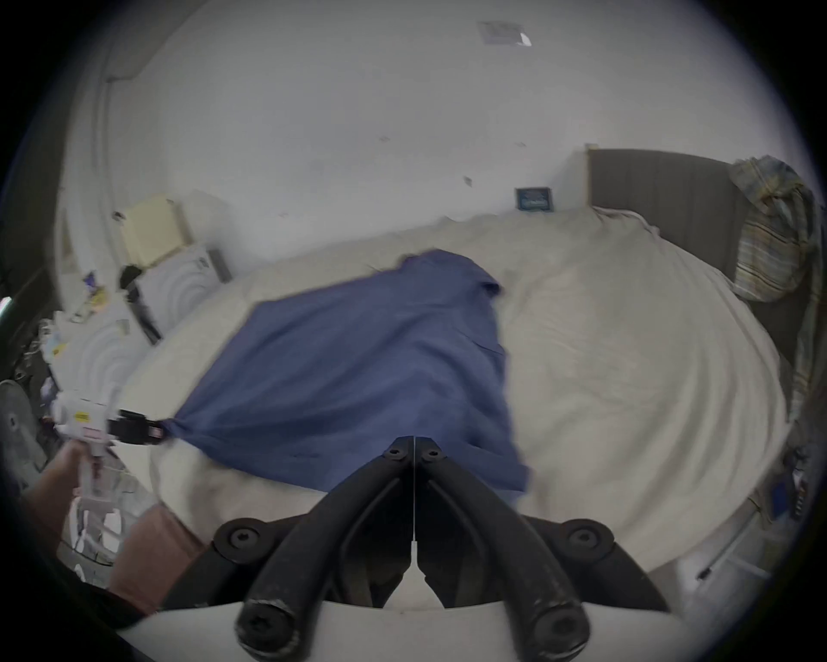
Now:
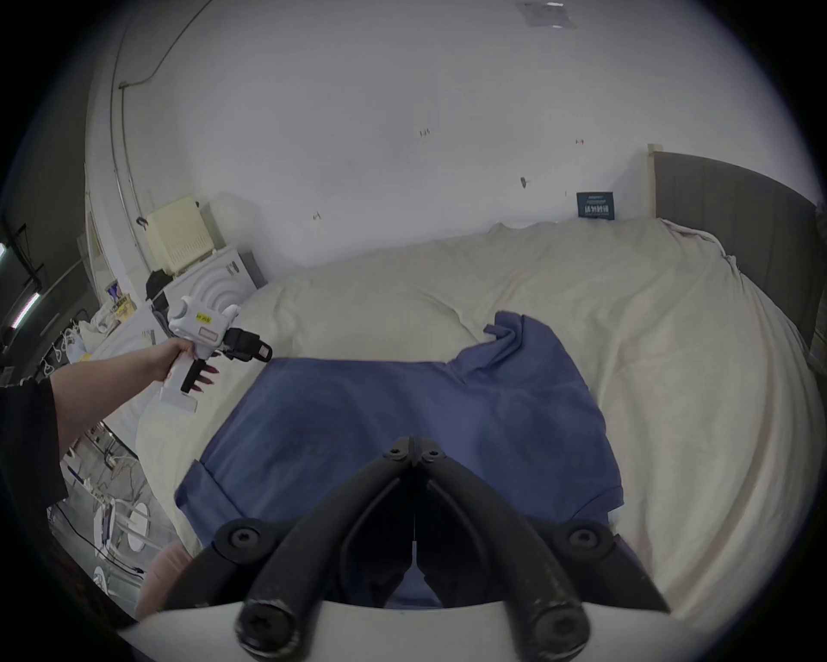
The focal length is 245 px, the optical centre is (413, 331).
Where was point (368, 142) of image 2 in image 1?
[332, 147]
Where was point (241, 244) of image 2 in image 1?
[210, 241]
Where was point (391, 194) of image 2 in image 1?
[351, 193]
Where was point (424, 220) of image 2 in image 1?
[380, 216]
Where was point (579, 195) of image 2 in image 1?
[518, 191]
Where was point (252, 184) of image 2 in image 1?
[223, 183]
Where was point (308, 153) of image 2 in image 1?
[278, 155]
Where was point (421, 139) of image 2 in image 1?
[379, 145]
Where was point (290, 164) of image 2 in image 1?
[260, 165]
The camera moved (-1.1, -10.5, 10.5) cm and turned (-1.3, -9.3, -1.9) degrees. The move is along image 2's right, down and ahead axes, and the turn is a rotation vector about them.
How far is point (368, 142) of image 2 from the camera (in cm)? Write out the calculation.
Same point in image 1: (332, 147)
Lens distortion: too large to triangulate
Estimated depth ~ 83.9 cm
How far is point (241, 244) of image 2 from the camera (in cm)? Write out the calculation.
Same point in image 1: (210, 241)
Lens distortion: too large to triangulate
Estimated depth ~ 134.1 cm
